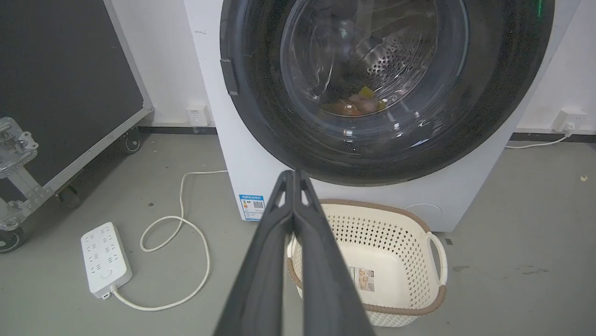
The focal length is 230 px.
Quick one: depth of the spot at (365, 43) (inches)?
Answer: 15.8
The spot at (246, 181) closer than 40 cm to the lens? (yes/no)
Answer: No.
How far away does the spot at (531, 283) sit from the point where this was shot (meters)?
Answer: 0.533
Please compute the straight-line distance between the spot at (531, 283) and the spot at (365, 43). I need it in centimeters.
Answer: 70.9
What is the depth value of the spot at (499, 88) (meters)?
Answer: 0.350
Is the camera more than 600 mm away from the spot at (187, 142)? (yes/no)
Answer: Yes.
